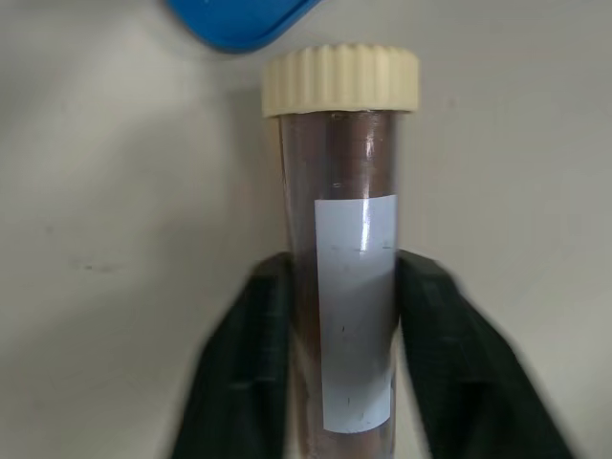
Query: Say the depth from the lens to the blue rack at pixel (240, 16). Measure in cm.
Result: Depth: 9.1 centimetres.
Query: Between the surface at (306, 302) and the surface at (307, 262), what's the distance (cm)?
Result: It's about 1.0 centimetres.
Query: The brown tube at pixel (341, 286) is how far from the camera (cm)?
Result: 8.1 centimetres, roughly.
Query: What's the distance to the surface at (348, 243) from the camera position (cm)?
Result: Roughly 7.9 centimetres.
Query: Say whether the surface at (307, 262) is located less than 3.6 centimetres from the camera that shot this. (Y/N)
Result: N
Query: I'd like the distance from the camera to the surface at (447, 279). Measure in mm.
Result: About 78 millimetres from the camera.
